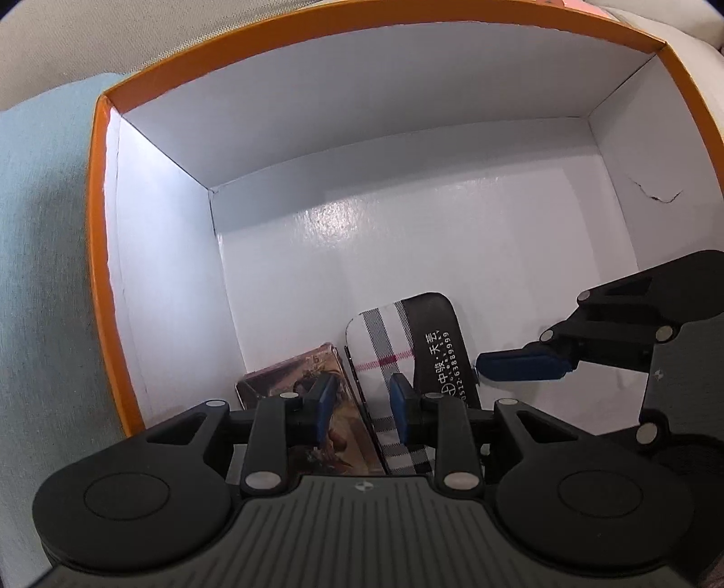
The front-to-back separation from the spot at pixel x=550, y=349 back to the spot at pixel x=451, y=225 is 0.048 m.
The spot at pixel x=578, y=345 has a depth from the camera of 0.133 m.
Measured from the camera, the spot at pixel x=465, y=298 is 0.188 m away.
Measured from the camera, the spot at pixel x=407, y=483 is 0.062 m away.
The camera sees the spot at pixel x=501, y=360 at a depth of 0.164 m.
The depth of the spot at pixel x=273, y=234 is 0.191 m.
